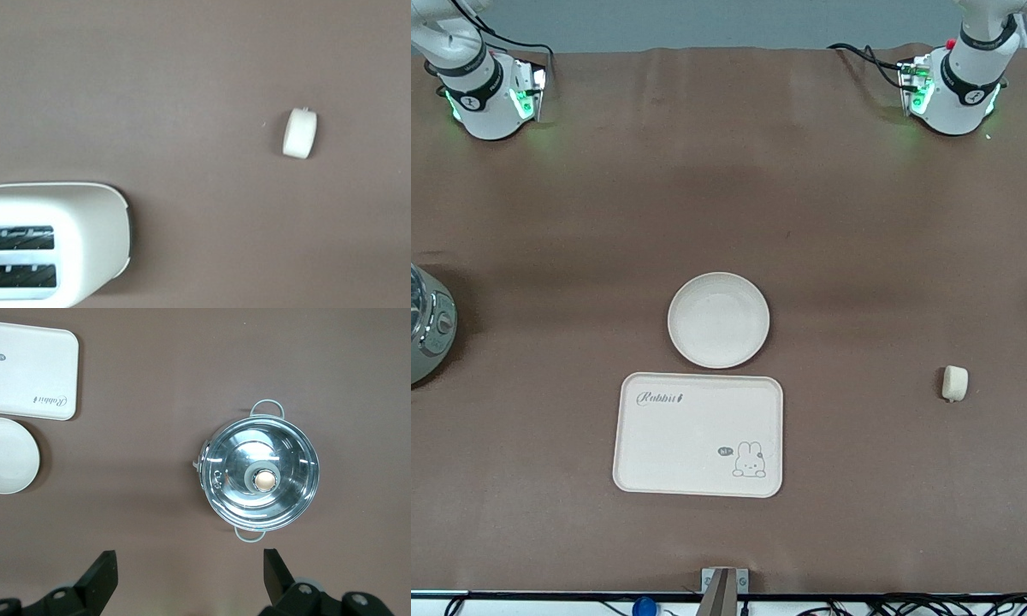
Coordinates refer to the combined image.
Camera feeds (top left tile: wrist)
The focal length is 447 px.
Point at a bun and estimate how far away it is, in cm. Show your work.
Position in the image: (301, 133)
Opposite edges: (295, 158), (305, 108)
Apparent span = √((305 - 295)² + (158 - 108)²) = 51 px
True span ≈ 6.6 cm
Depth = focal length × true span / apparent span = 447 × 6.6 / 51 = 57.8 cm
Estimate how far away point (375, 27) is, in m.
0.595
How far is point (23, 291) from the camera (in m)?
0.475
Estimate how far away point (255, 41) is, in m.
0.600
